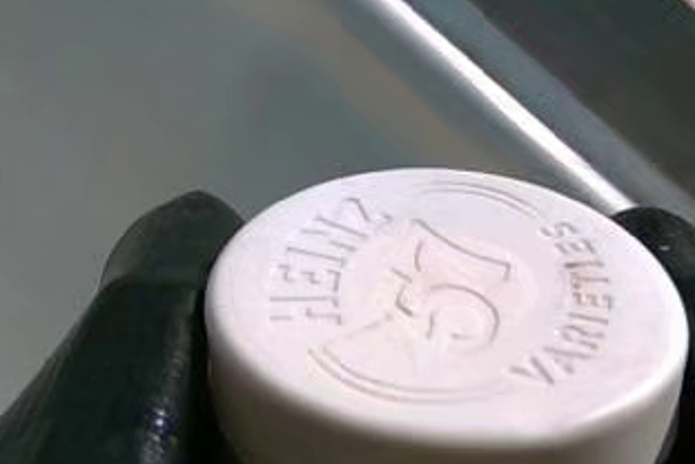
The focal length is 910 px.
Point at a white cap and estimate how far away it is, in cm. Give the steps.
Pixel: (453, 346)
Edge pixels: (217, 400), (676, 400)
Size in the image = 676 - 217 = 459 px
Actual size ≈ 3.3 cm
Depth = focal length × actual size / size in the image = 910 × 3.3 / 459 = 6.5 cm
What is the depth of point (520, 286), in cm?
7.1
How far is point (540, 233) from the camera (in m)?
0.077
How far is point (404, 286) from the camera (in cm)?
7.1
